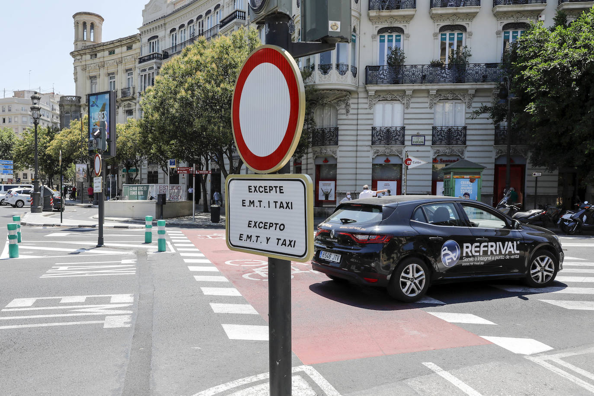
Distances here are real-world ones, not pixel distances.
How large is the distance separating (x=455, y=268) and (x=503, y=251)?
103cm

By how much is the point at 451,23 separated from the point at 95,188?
72.7ft

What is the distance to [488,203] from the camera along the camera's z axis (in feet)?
83.7

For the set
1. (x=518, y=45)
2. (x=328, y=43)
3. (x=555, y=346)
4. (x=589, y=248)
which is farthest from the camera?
(x=518, y=45)

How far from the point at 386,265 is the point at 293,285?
2076 millimetres

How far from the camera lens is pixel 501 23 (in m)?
25.9

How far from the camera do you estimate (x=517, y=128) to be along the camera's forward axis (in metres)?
24.5

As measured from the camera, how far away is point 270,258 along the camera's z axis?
2.25 meters

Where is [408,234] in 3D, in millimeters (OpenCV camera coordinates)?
(1651, 542, 6691)

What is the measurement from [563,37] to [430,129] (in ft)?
25.9

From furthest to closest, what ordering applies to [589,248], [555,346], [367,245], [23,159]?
[23,159] → [589,248] → [367,245] → [555,346]

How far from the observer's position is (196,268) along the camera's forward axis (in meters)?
9.51

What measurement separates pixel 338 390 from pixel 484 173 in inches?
973

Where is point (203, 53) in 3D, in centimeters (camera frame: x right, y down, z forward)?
(-523, -808, 2520)

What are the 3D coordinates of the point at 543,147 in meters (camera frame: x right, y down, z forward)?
(11.87, -2.45, 21.75)

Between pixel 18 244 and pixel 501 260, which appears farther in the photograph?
pixel 18 244

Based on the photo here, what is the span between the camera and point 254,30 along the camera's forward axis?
85.1ft

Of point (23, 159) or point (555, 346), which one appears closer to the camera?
point (555, 346)

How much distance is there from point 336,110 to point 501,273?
20.7m

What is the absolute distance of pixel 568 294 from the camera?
755 centimetres

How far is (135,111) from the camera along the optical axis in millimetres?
48438

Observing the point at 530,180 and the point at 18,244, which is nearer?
the point at 18,244

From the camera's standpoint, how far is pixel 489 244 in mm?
7340
